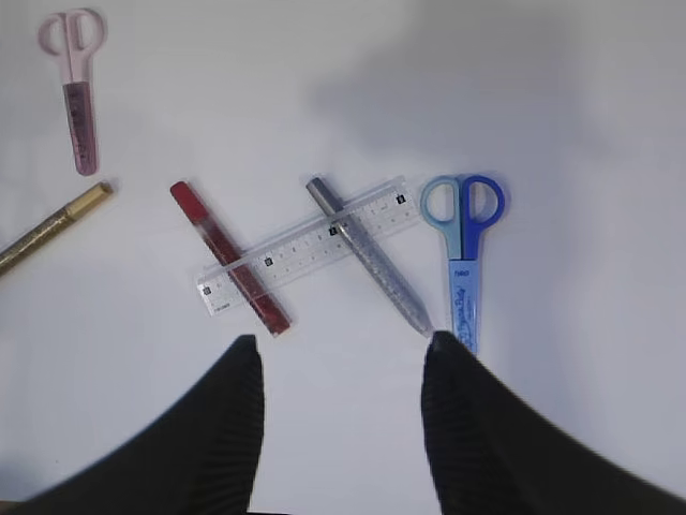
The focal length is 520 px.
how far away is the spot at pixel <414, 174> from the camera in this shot About 356 millimeters from the camera.
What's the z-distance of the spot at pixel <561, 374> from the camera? 344 millimeters from the camera.
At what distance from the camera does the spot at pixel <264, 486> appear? It's roughly 385 millimeters from the lens.
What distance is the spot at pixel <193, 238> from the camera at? It's roughly 388 millimeters from the lens.
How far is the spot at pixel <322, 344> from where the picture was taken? About 373 millimeters from the camera.
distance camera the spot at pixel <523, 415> I'd estimate 83 millimeters.
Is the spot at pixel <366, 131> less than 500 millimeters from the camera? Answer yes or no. Yes
